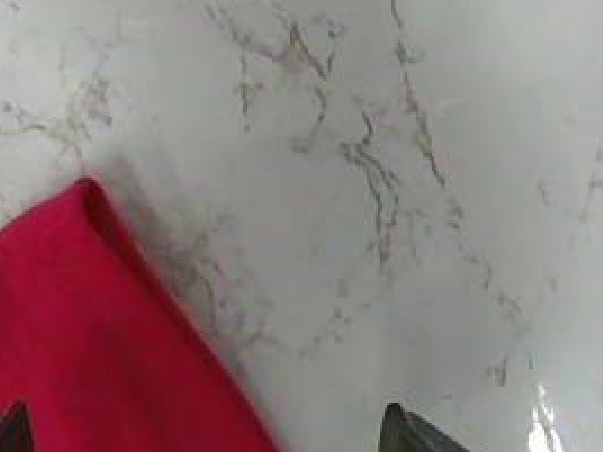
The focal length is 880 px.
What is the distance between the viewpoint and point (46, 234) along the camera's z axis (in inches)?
6.26

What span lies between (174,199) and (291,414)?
4.4cm

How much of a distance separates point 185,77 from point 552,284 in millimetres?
72

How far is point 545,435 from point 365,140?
0.060 metres

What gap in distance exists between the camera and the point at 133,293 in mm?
158

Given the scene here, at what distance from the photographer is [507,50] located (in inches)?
6.01

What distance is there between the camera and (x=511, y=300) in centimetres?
15.4

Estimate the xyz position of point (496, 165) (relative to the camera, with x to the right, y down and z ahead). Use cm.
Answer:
(3.2, -1.0, 15.3)

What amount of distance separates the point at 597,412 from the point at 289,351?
54mm

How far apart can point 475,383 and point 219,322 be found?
0.152 feet

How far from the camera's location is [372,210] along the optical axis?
15.5 cm

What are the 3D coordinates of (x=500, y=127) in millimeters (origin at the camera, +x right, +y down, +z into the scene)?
(33, -16, 153)

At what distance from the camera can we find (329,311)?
0.156 m

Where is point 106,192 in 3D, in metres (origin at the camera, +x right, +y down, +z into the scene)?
(-0.035, -0.006, 0.159)

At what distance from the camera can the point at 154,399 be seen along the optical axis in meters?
0.158

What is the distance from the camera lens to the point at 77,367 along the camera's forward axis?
6.27 inches

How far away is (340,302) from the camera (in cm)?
15.6
